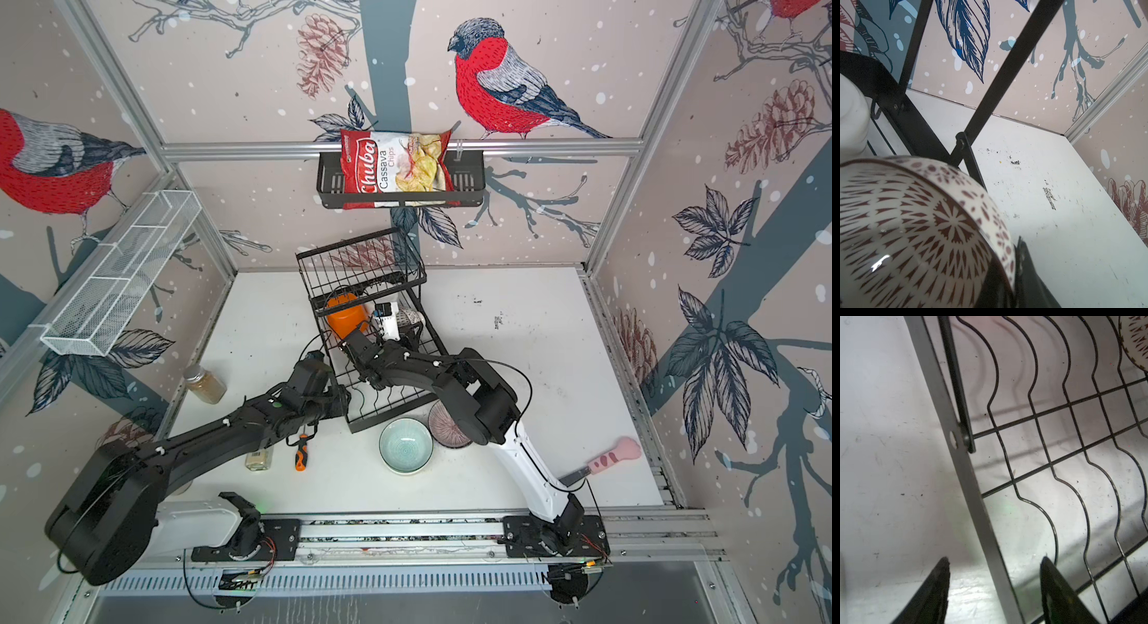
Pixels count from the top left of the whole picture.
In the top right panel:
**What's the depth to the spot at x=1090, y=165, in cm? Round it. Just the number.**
61

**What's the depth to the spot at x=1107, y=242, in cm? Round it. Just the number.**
33

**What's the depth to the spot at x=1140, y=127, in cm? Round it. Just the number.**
49

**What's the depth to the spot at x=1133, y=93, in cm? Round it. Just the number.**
52

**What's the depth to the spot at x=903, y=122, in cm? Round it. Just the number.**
21

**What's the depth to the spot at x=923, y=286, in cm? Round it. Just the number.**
12

